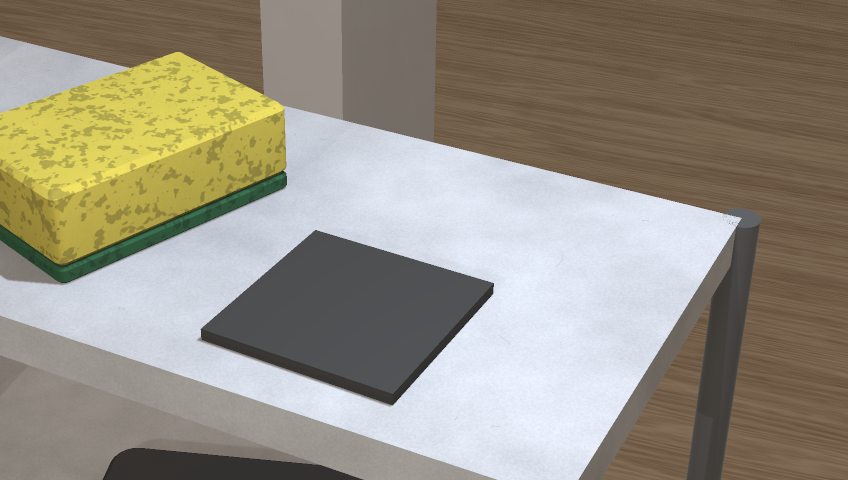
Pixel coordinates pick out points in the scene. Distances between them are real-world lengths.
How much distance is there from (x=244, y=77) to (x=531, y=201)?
8.440ft

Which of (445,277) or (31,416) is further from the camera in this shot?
(31,416)

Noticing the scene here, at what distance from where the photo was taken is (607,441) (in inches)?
17.07

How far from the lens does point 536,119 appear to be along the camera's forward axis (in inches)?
115.26

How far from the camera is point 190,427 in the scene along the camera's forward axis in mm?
651

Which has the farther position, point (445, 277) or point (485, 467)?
point (445, 277)

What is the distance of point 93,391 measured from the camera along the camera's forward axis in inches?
26.44

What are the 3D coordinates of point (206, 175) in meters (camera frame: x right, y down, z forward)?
(-0.073, -0.022, 0.515)

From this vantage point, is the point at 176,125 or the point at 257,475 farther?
the point at 257,475

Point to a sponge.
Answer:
(133, 162)

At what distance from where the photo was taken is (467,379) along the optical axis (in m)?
0.451

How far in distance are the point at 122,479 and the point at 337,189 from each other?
0.158 m

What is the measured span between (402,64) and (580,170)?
0.678 m

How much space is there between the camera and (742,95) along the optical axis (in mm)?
3031

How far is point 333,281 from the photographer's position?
0.487m

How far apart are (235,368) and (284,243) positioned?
0.071 meters

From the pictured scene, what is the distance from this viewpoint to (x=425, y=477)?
1.394 ft

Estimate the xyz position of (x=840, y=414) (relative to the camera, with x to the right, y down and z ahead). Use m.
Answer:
(0.589, 0.247, 2.163)
